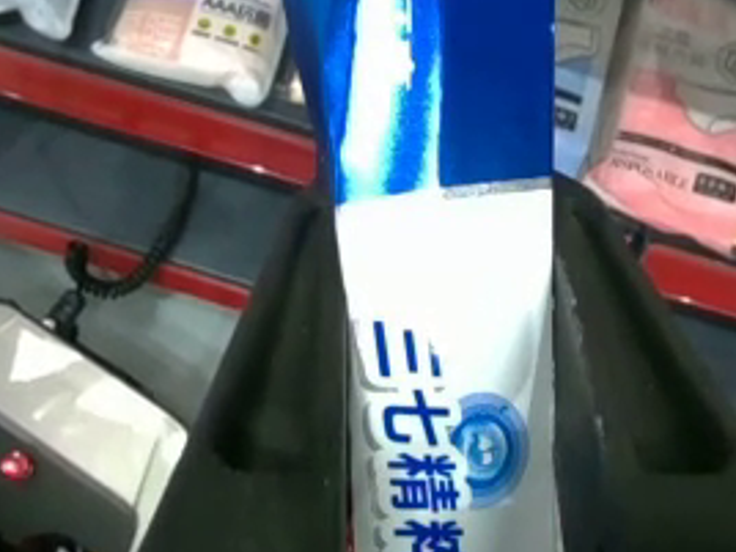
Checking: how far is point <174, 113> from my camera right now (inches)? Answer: About 26.6 in
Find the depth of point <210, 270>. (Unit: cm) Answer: About 106.4 cm
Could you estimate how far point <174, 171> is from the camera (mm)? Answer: About 1072 mm
